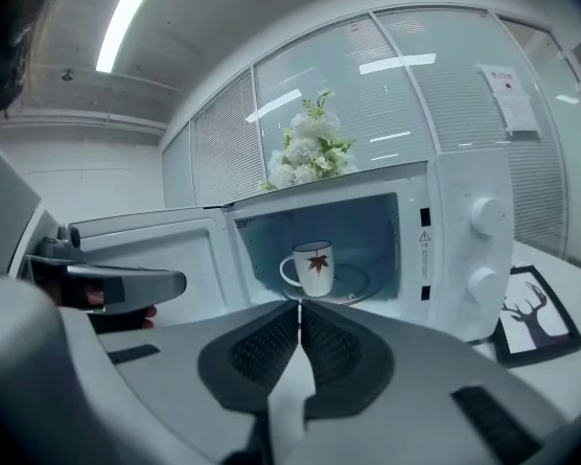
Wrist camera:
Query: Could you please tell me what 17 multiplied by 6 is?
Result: 17 multiplied by 6 is 102.
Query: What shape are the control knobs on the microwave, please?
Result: They are round.
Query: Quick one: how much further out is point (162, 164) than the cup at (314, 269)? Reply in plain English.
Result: By about 186.5 cm.
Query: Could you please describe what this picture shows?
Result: A gripper is facing an open white microwave with a mug inside, with white flowers behind it, a framed deer picture beside it, and glass partitions with blinds in the background.
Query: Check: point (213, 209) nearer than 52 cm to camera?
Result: Yes
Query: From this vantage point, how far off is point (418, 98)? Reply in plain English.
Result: 52.5 cm, roughly.
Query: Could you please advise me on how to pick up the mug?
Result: Grip it gently by its handle and keep it upright, in case it is hot or has something in it.
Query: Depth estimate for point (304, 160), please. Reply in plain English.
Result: About 22.2 cm from the camera.
